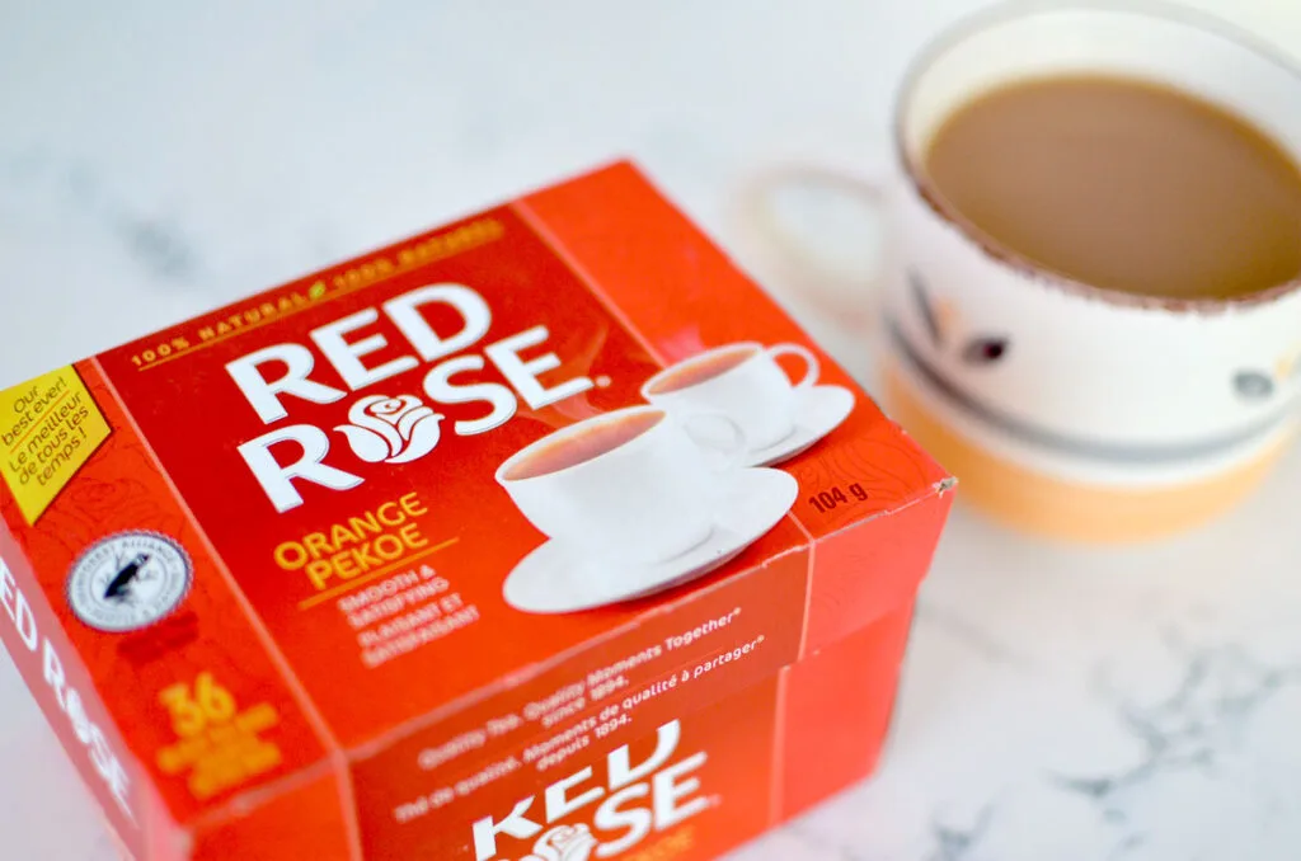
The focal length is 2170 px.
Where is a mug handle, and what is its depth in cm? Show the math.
Pixel: (801, 250)
Edge pixels: (776, 161), (862, 321)
Span in the image = √((862 − 776)² + (321 − 161)²) = 182 px
Real span ≈ 3.7 cm
Distance = focal length × real span ÷ span in the image = 2170 × 3.7 ÷ 182 = 44.1 cm
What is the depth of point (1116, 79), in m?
0.42
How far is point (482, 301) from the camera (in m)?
0.37
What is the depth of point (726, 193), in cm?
50.2
